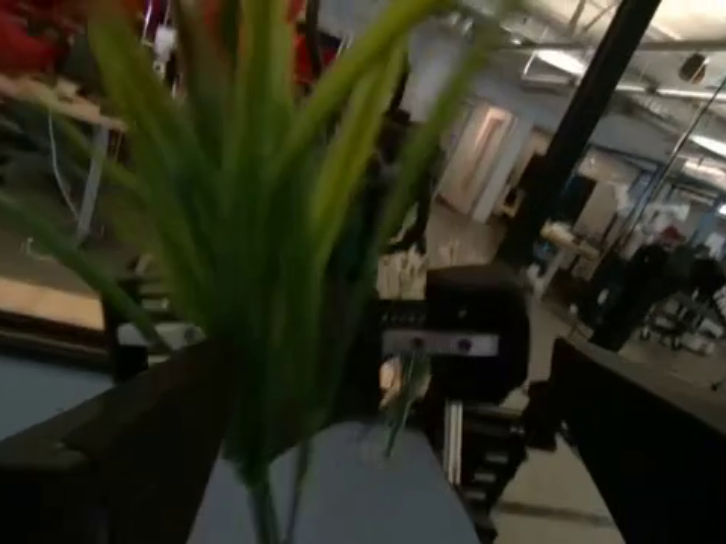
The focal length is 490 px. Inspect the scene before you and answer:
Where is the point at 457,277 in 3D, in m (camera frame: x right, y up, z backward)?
(0.040, -0.002, -0.209)

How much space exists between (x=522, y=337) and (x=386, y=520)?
481 millimetres

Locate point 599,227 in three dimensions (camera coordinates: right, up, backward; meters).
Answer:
(2.571, 0.485, -5.337)

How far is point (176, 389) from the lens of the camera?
7.7cm

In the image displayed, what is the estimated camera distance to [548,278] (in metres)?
5.573

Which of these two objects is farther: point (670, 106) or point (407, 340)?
point (670, 106)

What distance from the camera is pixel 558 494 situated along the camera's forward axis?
7.719 feet

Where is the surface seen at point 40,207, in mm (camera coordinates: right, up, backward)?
(-2009, 400, -3000)

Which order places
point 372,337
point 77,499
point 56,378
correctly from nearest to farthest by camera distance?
1. point 77,499
2. point 372,337
3. point 56,378

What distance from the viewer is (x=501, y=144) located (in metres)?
5.241

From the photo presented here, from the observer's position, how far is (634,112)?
203.46 inches

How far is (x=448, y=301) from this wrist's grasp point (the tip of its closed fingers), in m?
0.103

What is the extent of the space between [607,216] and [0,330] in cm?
565.2

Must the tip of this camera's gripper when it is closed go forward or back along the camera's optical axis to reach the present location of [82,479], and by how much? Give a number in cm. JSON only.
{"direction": "back", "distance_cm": 5.5}

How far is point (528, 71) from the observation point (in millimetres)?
5151

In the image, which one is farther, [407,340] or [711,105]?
[711,105]

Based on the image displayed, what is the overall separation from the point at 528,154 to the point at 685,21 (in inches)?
67.24

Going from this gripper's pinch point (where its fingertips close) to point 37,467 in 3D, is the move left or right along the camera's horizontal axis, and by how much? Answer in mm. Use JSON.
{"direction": "left", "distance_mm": 42}

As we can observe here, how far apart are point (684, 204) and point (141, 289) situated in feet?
19.870

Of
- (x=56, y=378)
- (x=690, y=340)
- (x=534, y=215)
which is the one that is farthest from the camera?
(x=690, y=340)

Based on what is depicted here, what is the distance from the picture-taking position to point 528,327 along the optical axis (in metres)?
0.208

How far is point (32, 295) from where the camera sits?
2.362 feet

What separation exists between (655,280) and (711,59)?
5.350 metres

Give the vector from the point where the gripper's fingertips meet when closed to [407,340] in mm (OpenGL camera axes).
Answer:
(10, -9, -100)

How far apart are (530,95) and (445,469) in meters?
5.193

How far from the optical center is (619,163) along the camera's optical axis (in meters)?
5.269

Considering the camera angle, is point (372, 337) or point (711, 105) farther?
point (711, 105)
